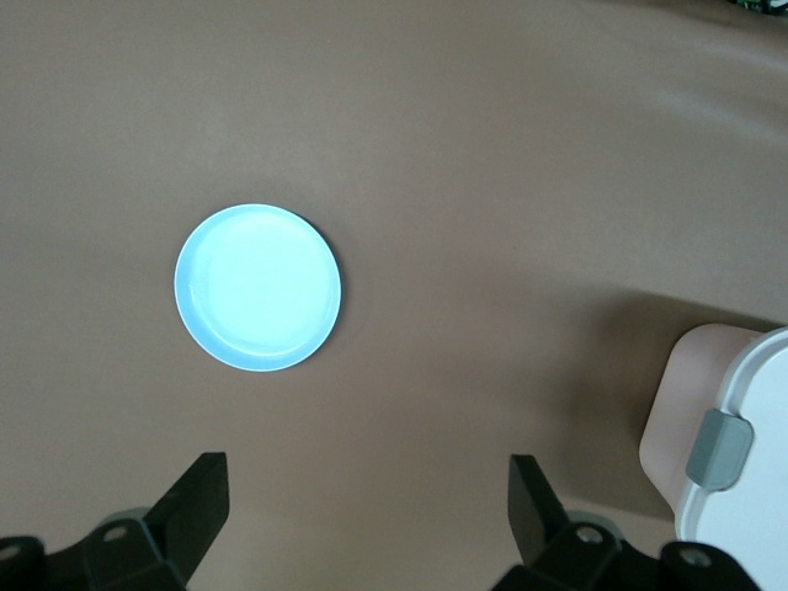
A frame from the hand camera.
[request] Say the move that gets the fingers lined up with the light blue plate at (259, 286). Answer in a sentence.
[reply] Move the gripper 14.6 centimeters to the left and 4.6 centimeters up.
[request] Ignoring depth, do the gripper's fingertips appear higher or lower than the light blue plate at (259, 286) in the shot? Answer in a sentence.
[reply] The gripper's fingertips are lower in the shot.
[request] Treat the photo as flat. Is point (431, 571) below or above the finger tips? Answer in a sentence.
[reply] Point (431, 571) appears below the finger tips in the photo.
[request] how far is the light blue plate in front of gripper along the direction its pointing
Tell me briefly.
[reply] 37.7 centimeters along the approach axis.
